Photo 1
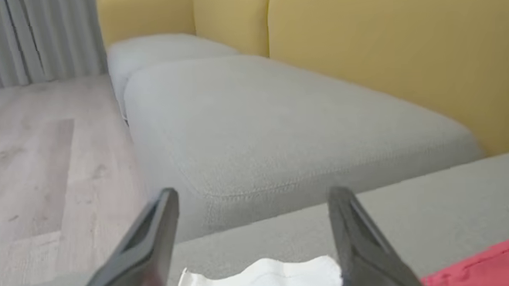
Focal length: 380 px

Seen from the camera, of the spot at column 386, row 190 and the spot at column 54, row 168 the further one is the spot at column 54, row 168.
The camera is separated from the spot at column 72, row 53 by 3.21 metres.
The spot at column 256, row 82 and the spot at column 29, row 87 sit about 2.75 metres from each other.
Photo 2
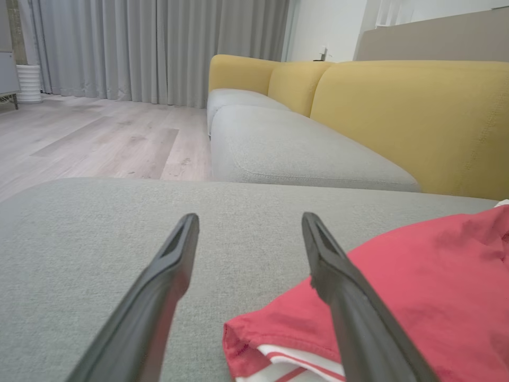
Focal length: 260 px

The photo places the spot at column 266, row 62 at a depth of 2.69 metres.
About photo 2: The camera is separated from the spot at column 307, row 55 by 2.59 metres.
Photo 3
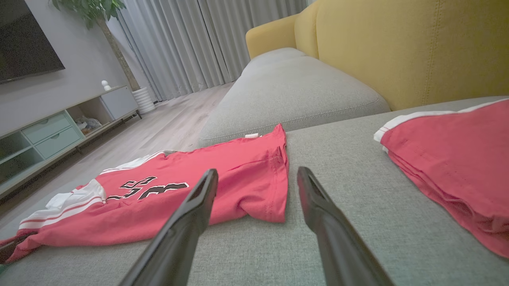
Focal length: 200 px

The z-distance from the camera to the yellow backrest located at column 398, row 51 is 0.46 metres.
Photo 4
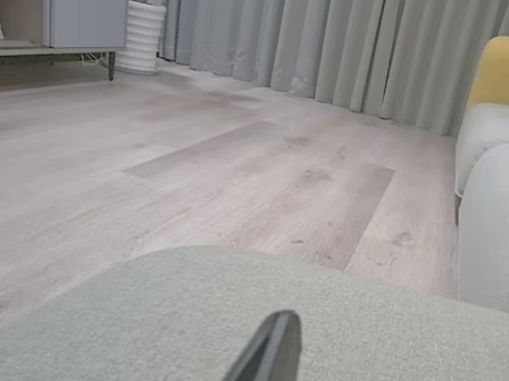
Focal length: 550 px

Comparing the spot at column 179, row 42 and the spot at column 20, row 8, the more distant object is the spot at column 179, row 42.
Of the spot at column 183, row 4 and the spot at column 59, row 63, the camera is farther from the spot at column 183, row 4.
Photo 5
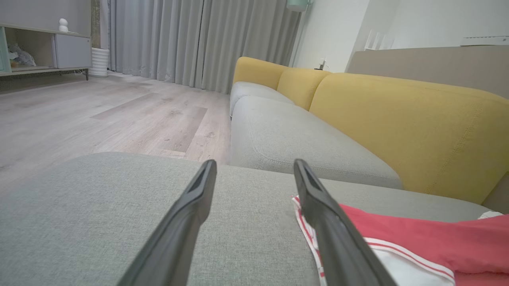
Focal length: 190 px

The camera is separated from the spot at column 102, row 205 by 0.23 metres.
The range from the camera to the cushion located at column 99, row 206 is 0.23 metres.
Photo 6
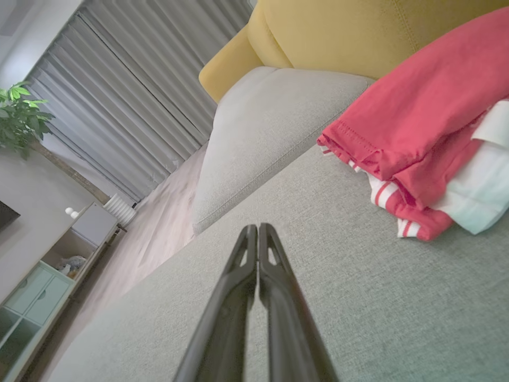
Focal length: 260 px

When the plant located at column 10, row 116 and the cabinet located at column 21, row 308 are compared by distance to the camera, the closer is the cabinet.
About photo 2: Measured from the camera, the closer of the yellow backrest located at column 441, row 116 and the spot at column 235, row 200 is the spot at column 235, row 200.
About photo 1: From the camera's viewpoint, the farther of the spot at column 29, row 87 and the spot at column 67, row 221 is the spot at column 29, row 87.
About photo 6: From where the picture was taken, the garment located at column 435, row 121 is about 0.17 metres away.
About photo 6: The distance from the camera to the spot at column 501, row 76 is 0.16 metres.
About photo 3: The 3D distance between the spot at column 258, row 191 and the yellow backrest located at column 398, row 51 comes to 0.51 metres.
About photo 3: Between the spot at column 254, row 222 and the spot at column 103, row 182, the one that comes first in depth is the spot at column 254, row 222.
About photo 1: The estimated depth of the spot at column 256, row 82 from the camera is 0.99 metres.
